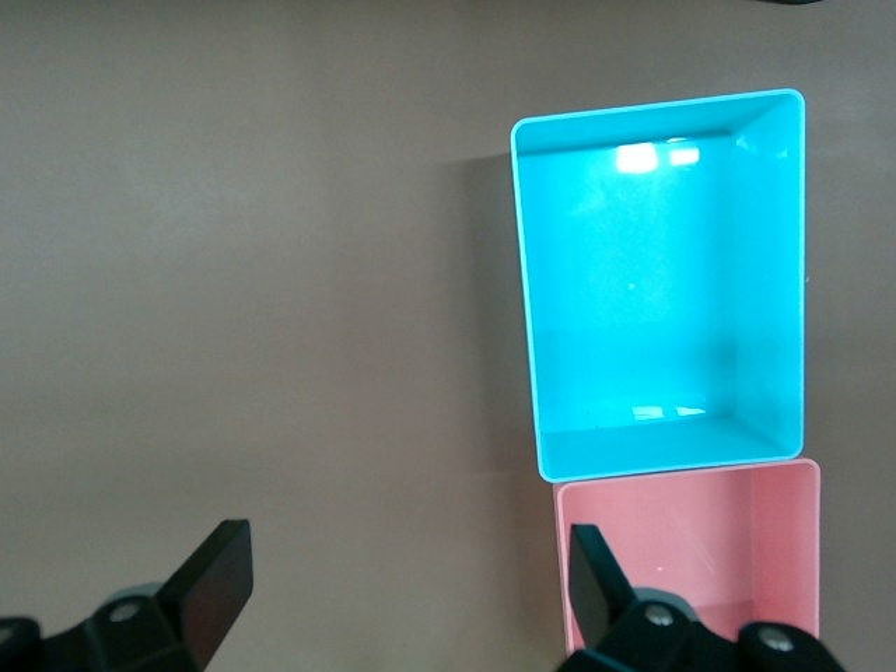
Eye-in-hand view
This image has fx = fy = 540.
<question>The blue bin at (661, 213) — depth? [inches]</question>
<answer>21.9 in, roughly.</answer>
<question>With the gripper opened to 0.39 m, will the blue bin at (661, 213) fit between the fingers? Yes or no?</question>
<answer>Yes</answer>
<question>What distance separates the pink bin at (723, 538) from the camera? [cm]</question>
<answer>About 61.3 cm.</answer>
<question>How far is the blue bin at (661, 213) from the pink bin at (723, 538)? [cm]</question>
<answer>Approximately 37.3 cm.</answer>
